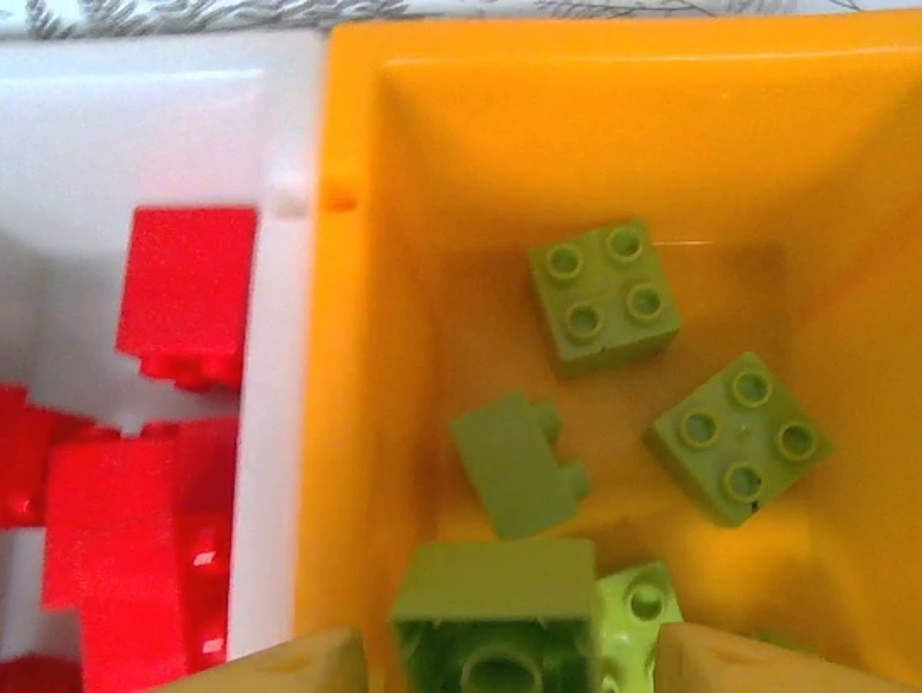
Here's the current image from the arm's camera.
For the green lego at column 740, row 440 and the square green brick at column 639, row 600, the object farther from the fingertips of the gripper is the green lego.
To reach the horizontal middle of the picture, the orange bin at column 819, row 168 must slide left.
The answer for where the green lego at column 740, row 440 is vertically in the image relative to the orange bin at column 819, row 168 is down.
